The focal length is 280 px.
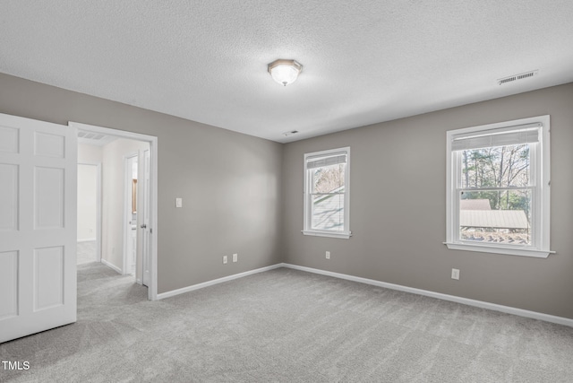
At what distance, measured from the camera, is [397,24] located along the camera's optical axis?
1.99 metres

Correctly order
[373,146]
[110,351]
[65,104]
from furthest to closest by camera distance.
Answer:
1. [373,146]
2. [65,104]
3. [110,351]

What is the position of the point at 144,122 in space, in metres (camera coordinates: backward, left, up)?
(-3.71, 1.89, 0.92)

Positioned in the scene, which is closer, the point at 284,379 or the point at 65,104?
the point at 284,379

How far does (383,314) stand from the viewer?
3.22 meters

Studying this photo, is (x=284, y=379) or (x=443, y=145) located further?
(x=443, y=145)

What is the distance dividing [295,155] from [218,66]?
3.13 meters

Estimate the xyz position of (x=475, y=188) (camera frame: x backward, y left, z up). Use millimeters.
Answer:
(-3504, -2387, 34)

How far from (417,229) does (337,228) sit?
4.58ft

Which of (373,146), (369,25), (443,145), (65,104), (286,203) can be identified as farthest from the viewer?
(286,203)

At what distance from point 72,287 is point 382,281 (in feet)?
13.1

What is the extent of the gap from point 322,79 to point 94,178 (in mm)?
8901

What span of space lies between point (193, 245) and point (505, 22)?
4.22 meters

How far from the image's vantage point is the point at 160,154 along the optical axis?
152 inches

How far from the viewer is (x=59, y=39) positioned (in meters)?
2.18

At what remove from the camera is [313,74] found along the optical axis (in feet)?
9.09

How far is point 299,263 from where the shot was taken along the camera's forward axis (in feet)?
17.8

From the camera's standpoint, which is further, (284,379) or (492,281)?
(492,281)

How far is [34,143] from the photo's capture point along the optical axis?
271 centimetres

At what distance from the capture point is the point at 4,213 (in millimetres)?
2555

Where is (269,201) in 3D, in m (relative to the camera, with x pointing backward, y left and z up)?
(-5.53, 0.33, -0.20)

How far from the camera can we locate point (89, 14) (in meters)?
1.88

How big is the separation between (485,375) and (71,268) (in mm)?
3908
